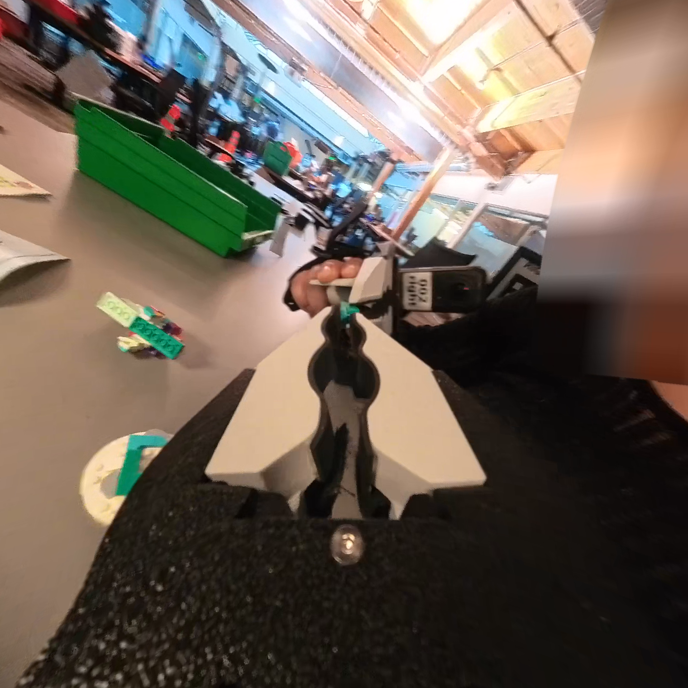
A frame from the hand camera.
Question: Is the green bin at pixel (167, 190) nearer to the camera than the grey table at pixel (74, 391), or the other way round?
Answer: The grey table.

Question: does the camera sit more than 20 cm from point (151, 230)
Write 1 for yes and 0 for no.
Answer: 1

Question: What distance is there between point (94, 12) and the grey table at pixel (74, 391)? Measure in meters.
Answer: 4.792 m.

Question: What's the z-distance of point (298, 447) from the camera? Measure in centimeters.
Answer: 7.0 cm.

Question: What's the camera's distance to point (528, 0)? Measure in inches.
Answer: 108.0 in.

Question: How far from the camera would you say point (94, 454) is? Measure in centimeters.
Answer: 18.0 cm.

